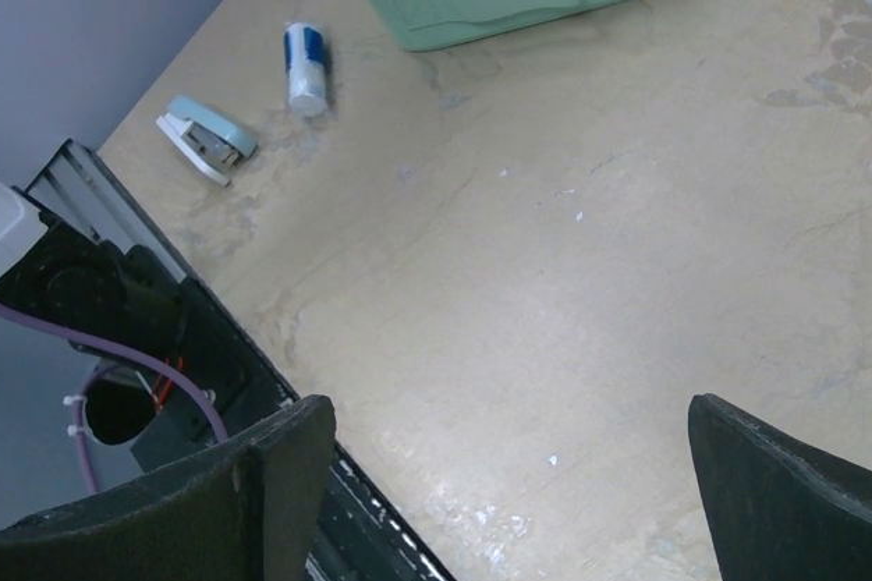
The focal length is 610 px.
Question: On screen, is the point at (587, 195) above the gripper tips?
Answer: Yes.

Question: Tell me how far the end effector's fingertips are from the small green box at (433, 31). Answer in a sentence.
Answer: The small green box at (433, 31) sits 423 mm from the gripper's fingertips.

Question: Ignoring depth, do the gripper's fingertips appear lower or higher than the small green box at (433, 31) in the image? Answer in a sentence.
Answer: In the image, the gripper's fingertips appear lower than the small green box at (433, 31).

